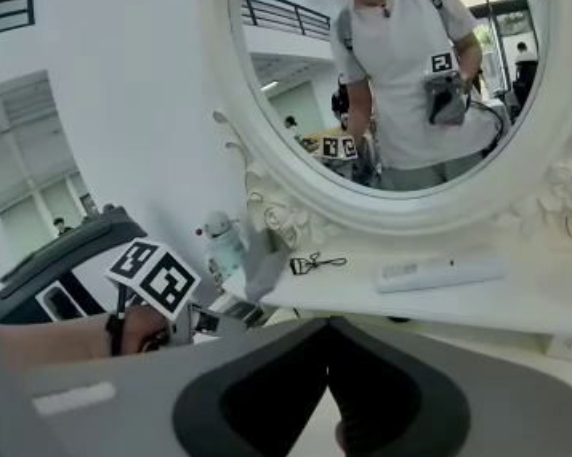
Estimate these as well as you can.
Depth check: is the flat white case @ [441, 273] in front of the point at [353, 281] from the camera's point of view? yes
Estimate depth: the point at [386, 295]. Answer in mm. A rough figure will do. Just the number. 318
Distance of the point at [495, 284] from the lens, in mm? A rough figure will do. Just the number. 238
If I'm looking through this camera, how far away is the point at [225, 84], in mm? A rough figure will do. Just the number. 382
Distance of the point at [188, 159] from the lens, in mm? A rough figure will do. Just the number. 586
Is the point at [394, 279] more distant from the camera than 150 millimetres? yes
Give me the depth of the point at [289, 225]. Answer in mm. A rough figure will do. Just the number. 467
I'd like to know the distance between the flat white case @ [441, 273] and the point at [289, 225]. Answer in mm. A rough figure will do. Just the number. 281
